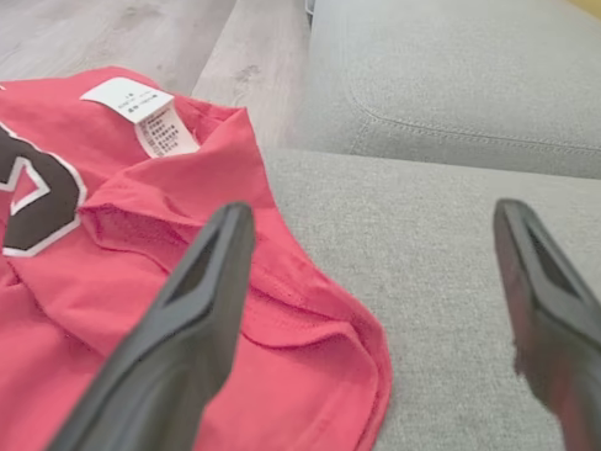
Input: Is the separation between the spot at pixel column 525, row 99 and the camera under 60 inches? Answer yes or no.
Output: yes
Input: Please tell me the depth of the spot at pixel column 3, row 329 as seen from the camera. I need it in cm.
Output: 21.0
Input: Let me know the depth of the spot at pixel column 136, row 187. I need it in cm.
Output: 24.2
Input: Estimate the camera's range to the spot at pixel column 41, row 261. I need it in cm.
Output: 22.6
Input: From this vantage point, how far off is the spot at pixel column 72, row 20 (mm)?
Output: 1746
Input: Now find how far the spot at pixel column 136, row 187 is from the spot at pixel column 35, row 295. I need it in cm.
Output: 5.2
